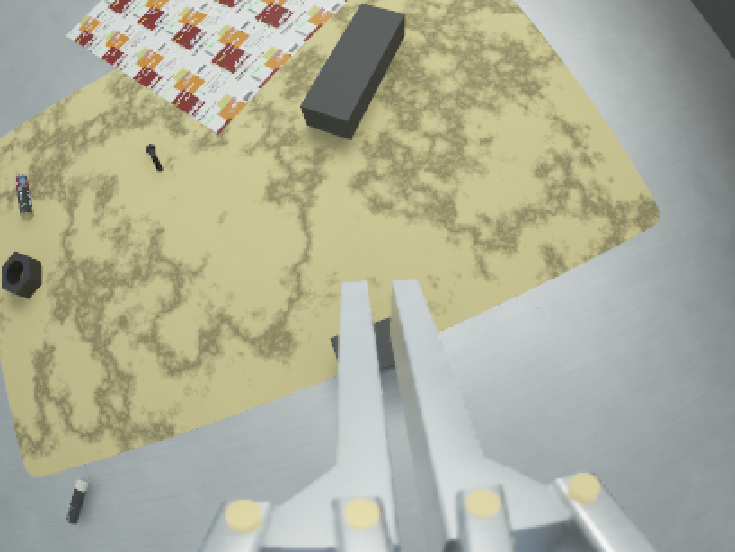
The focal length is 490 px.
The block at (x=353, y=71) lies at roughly 38 cm from the camera.
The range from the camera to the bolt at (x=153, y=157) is 40 cm.
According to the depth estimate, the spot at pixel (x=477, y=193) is 38 cm from the camera.
